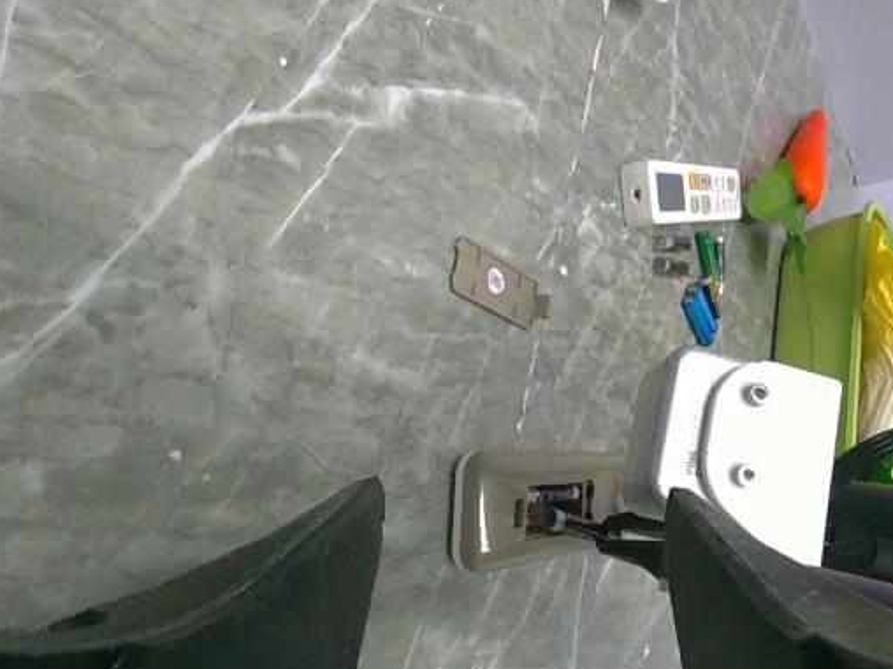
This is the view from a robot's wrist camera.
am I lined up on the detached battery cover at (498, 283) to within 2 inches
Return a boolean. false
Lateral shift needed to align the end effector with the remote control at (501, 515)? left 0.6 inches
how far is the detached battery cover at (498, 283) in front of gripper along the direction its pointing ~6.1 inches
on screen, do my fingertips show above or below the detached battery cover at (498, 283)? below
